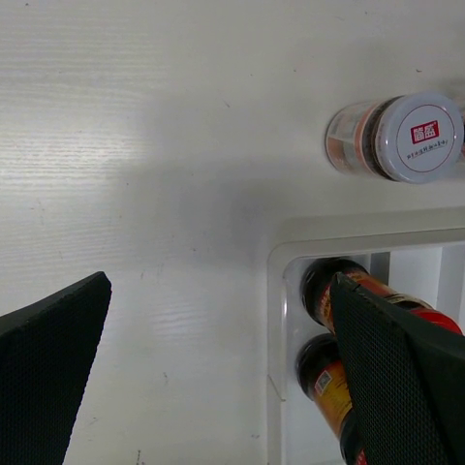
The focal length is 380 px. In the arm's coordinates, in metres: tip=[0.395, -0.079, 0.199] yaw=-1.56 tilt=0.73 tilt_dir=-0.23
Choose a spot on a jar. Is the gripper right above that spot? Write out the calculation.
Jar: pixel (405, 139)
Going straight down, the gripper lands at: (181, 218)
Gap right in the image: about 0.141 m
Gap up in the image: about 0.063 m
Image right, in the arm's axes = (cos(yaw), sin(yaw)) = (cos(-1.56), sin(-1.56)) = (0.011, -1.000)
Image up, in the arm's axes = (-sin(yaw), cos(yaw)) = (1.000, 0.011)
Move = gap right * image right + gap up * image up = 0.141 * (0.011, -1.000) + 0.063 * (1.000, 0.011) = (0.065, -0.140) m
New position = tip + move = (0.395, -0.079) + (0.065, -0.140) = (0.460, -0.219) m
Length of the move = sqrt(0.065^2 + (-0.140)^2) = 0.154 m
Lined up (within 0.02 m)? 0.154 >= 0.02, so no
